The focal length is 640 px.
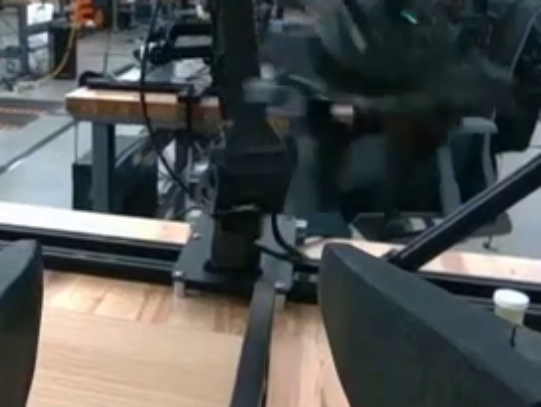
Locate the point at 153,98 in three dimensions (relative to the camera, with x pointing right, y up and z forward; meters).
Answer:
(-0.314, 0.282, 1.692)

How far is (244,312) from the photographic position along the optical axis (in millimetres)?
679

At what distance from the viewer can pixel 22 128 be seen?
4267 millimetres

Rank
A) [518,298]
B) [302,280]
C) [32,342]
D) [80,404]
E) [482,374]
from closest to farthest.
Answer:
[482,374]
[32,342]
[80,404]
[518,298]
[302,280]

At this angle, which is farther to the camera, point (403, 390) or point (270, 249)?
point (270, 249)

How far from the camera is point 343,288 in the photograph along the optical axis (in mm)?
101

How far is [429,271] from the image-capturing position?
0.766 metres

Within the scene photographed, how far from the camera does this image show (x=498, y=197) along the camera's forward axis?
0.657 meters

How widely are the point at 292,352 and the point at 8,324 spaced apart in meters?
0.562

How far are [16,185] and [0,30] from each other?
2.729 m

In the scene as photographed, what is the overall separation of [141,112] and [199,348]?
4.545ft

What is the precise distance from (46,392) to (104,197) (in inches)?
64.72

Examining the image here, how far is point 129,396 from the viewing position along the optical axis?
30.5 cm

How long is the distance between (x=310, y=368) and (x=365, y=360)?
52.5 cm

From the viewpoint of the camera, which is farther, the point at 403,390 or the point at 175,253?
the point at 175,253

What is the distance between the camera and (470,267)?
0.796 metres

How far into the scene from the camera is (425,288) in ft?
0.304

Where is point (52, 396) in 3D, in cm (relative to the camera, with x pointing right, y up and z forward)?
(-10.3, -9.2, 29.6)

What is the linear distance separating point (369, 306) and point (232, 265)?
0.628 meters

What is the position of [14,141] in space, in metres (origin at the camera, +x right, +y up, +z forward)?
(-1.663, 0.396, 3.964)

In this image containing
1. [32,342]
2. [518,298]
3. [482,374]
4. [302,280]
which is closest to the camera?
[482,374]

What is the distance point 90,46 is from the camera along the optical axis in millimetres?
5222

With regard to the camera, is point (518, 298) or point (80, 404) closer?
point (80, 404)
